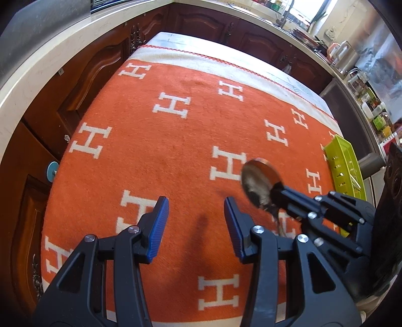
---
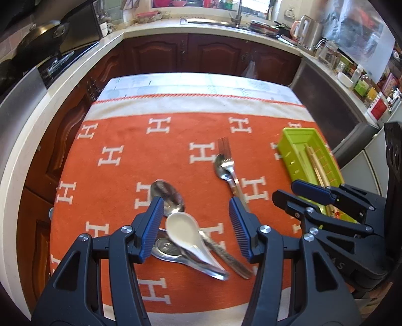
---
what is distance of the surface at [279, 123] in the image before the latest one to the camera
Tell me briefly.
Estimated at 0.251 m.
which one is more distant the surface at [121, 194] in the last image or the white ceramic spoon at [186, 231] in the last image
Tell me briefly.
The surface at [121, 194] in the last image lies farther out.
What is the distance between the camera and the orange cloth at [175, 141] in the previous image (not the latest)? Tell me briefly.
Maybe 0.182 m.
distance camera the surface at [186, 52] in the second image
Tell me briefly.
Roughly 0.716 m.
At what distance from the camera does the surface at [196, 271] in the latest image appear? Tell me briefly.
The depth is 0.172 m.
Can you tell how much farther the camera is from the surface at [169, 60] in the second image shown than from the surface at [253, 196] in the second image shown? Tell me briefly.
0.500 m, approximately.
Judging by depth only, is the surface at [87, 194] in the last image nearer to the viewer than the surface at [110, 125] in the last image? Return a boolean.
True
